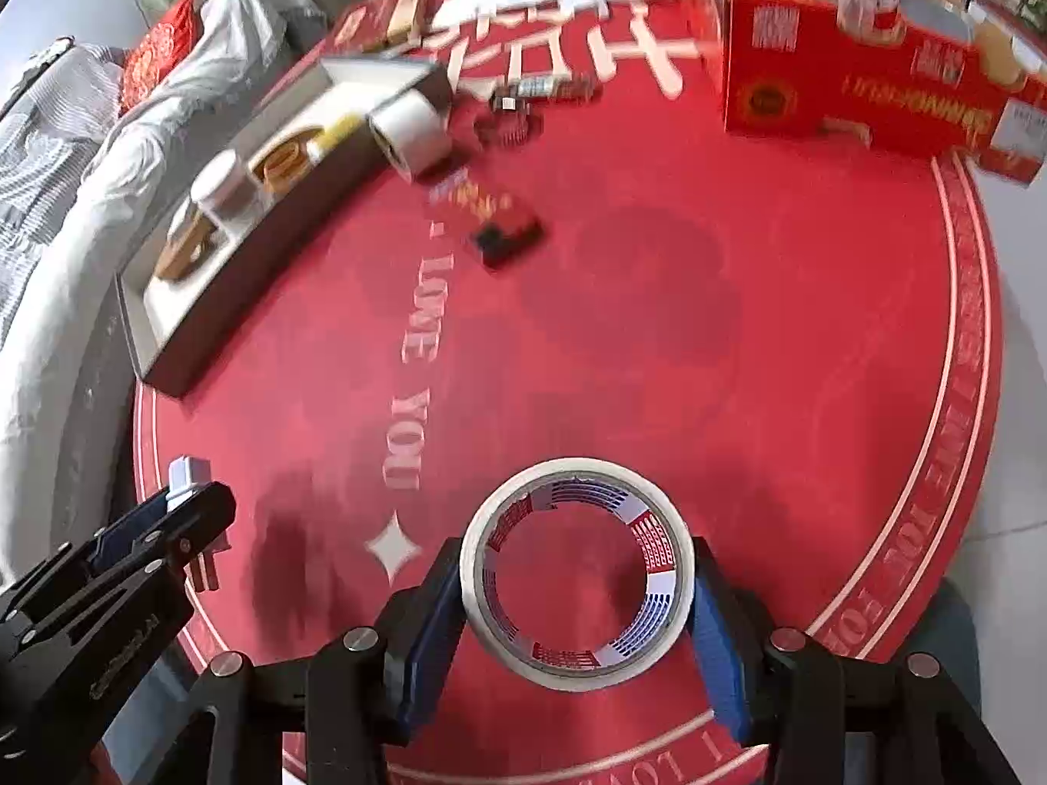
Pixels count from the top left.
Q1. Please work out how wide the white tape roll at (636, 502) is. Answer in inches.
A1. 1.9

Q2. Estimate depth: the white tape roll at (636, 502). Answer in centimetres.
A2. 10.7

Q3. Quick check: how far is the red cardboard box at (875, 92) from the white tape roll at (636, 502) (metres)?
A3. 0.256

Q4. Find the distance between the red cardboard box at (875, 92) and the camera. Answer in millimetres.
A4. 170

